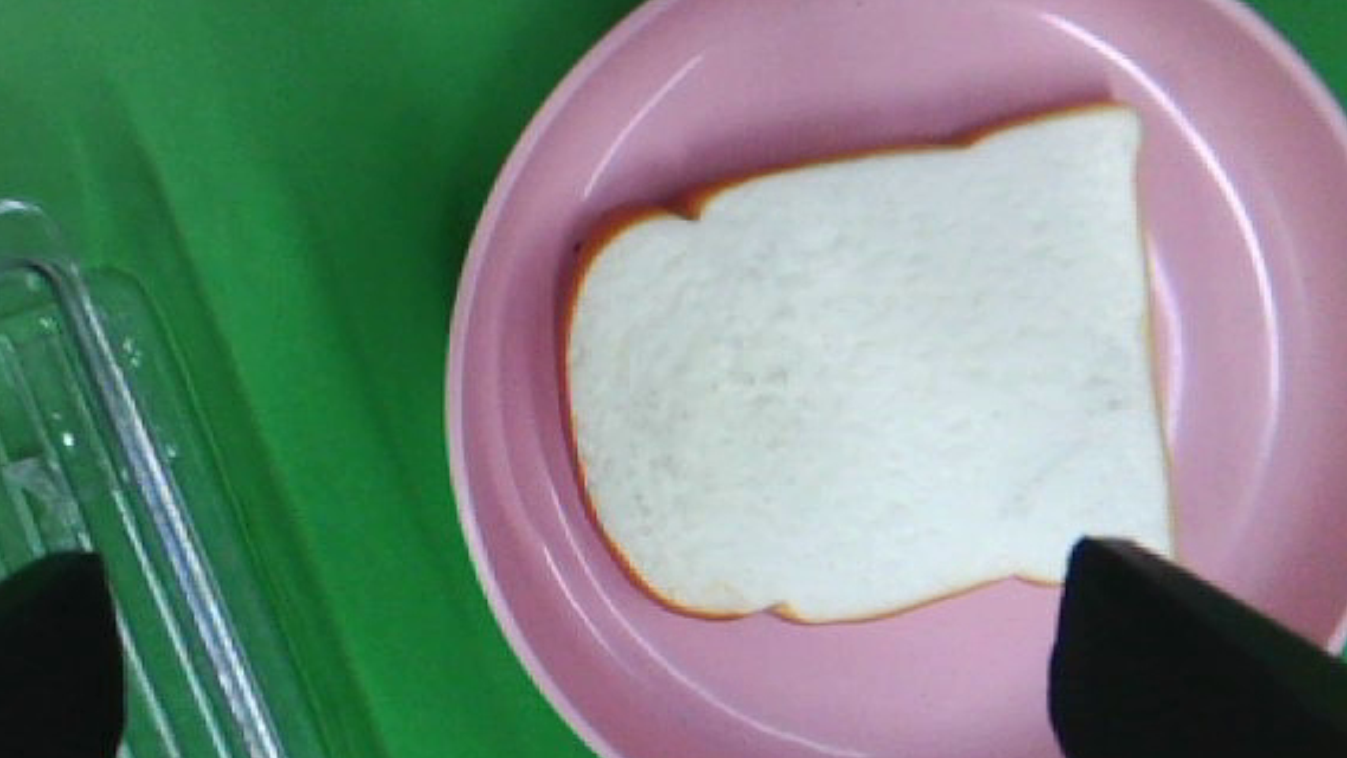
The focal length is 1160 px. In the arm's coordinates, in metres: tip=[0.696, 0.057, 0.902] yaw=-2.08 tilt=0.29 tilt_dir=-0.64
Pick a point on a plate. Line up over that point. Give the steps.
Plate: pixel (879, 749)
Going straight down, the gripper lands at: (550, 408)
Gap right in the picture: about 0.080 m
Gap up in the picture: about -0.081 m
Picture right, in the arm's axes = (cos(yaw), sin(yaw)) = (cos(-2.08), sin(-2.08)) = (-0.487, -0.873)
Picture up, in the arm's axes = (-sin(yaw), cos(yaw)) = (0.873, -0.487)
Move = gap right * picture right + gap up * picture up = 0.080 * (-0.487, -0.873) + (-0.081) * (0.873, -0.487) = (-0.110, -0.030) m
New position = tip + move = (0.696, 0.057) + (-0.110, -0.030) = (0.586, 0.027) m
Length of the move = sqrt((-0.110)^2 + (-0.030)^2) = 0.114 m
Lined up already (within 0.02 m)? 0.114 >= 0.02, so no
